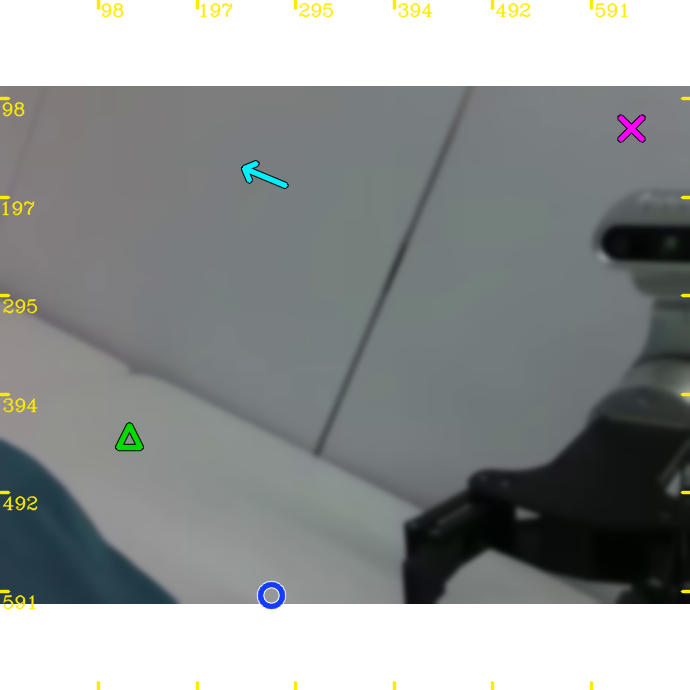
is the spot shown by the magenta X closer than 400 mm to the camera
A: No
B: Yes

A

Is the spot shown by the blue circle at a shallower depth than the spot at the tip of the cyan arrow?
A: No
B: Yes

B

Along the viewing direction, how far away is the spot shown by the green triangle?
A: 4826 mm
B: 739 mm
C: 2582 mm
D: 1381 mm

B

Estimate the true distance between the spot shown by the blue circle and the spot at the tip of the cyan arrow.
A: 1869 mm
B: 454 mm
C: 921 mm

B

